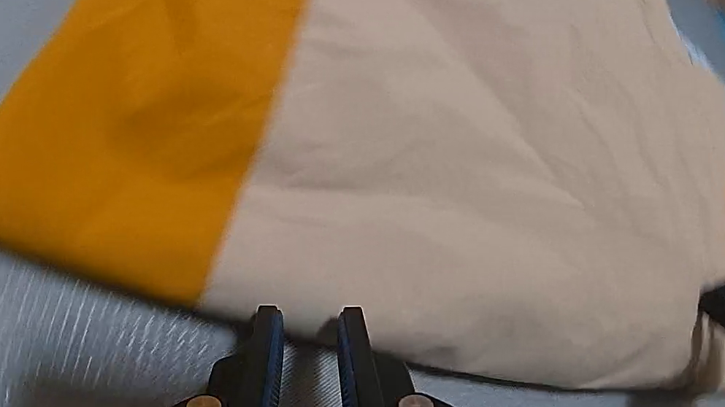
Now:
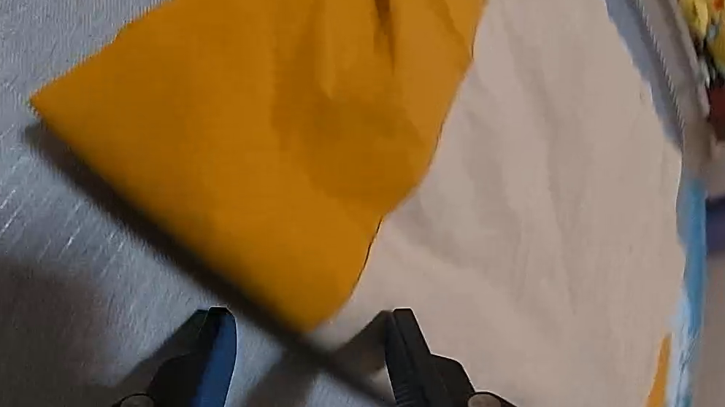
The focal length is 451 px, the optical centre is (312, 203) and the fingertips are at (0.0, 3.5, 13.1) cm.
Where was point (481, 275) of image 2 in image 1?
[400, 193]
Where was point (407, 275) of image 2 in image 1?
[289, 222]
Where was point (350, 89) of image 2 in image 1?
[160, 91]
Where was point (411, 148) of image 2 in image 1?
[245, 109]
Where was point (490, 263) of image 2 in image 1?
[409, 176]
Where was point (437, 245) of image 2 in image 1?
[320, 181]
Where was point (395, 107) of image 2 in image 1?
[212, 83]
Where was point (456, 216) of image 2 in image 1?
[335, 147]
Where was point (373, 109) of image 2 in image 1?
[190, 96]
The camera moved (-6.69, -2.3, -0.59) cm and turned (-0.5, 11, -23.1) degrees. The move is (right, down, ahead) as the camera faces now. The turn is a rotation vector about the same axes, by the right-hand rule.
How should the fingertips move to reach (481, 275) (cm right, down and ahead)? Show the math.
Match in image 1: (400, 193)
Lens distortion: small
With the camera's turn undone = (400, 193) rotated by (0.5, -11, 23.1) degrees = (312, 207)
Shift in x = 312 − 481 = -169 px
Pixels from centre = 312 − 312 = 0 px
Depth = (focal length × move right − pixels from centre × move ahead) / shift = (451 × (-6.69) − 0 × (-0.59)) / (-169) = (-3017.19 − 0) / (-169) = -3017.19 / (-169) = 17.9 cm
Right of the camera ≈ 7.1 cm
Down from the camera ≈ 3.1 cm
Offset = (right, down, depth) − fingertips = (7.1, 3.1, 17.9) − (0.0, 3.5, 13.1) = (7.1, -0.4, 4.8) cm
If I closed now, would that point be between the fingertips? no
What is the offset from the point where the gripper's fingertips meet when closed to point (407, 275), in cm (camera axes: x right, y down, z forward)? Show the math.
Match in image 1: (289, 222)
Lens distortion: small
With the camera's turn undone = (289, 222) rotated by (0.5, -11, 23.1) degrees = (198, 190)
Shift in x = 198 − 407 = -209 px
Pixels from centre = 198 − 312 = -114 px
Depth = (focal length × move right − pixels from centre × move ahead) / shift = (451 × (-6.69) − (-114) × (-0.59)) / (-209) = (-3017.19 − 67.26) / (-209) = -3084.45 / (-209) = 14.8 cm
Right of the camera = (x − centre x) × depth / focal length = (407 − 312) × 14.8 / 451 = 3.1 cm
Down from the camera = (y − centre y) × depth / focal length = (275 − 203) × 14.8 / 451 = 2.4 cm
Offset = (right, down, depth) − fingertips = (3.1, 2.4, 14.8) − (0.0, 3.5, 13.1) = (3.1, -1.1, 1.7) cm
If I closed now, would that point be between the fingertips? no
